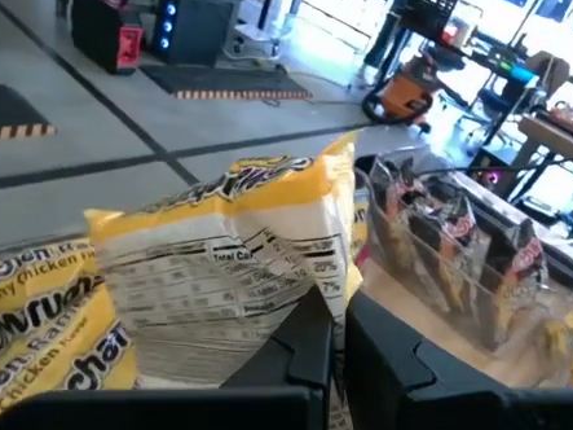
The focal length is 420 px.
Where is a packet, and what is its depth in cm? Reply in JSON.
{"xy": [514, 275], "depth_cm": 43.4}
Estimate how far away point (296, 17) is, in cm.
418.9
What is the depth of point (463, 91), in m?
3.544
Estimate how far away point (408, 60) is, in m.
3.443
